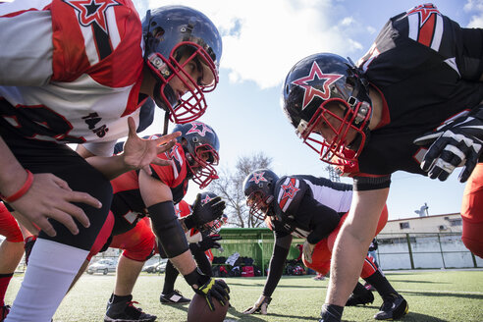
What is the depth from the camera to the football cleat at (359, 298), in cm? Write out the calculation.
Edge pixels: (345, 304), (374, 297)
Real size across the line of sight ≈ 37.9 cm
Apparent size = √((374 - 345)² + (304 - 297)²) = 30 px
Focal length ≈ 310 px
Depth = focal length · real size / apparent size = 310 · 37.9 / 30 = 391.6 cm
